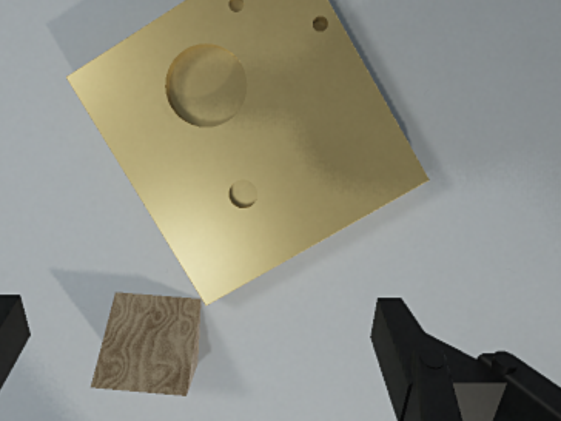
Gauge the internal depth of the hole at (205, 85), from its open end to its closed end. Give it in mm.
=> Approx. 10 millimetres
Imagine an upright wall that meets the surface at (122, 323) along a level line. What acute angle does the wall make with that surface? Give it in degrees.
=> Approx. 48°
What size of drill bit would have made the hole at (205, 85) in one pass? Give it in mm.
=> Approx. 46 millimetres
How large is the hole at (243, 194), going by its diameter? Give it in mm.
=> Approx. 16 millimetres
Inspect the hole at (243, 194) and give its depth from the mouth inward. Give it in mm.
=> Approx. 6 millimetres
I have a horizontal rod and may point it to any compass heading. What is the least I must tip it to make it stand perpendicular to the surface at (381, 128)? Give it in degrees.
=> Approx. 90°
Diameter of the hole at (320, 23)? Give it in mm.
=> Approx. 8 millimetres
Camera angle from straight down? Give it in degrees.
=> Approx. 9°
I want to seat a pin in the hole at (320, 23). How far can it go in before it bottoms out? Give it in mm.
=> Approx. 12 millimetres
